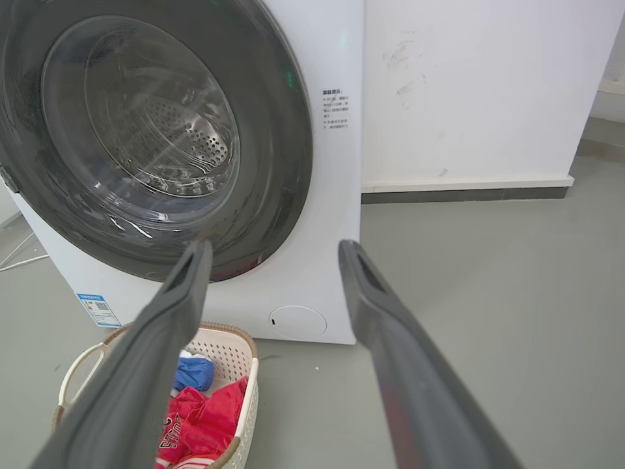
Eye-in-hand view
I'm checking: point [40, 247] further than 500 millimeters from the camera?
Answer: Yes.
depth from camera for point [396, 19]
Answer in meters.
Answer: 0.825 meters.
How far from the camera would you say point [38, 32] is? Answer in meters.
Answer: 0.341 meters.
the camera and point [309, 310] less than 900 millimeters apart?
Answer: Yes.
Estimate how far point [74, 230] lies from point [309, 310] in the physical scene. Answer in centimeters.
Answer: 44.0 centimeters.
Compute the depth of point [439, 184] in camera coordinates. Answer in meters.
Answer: 1.077 meters.
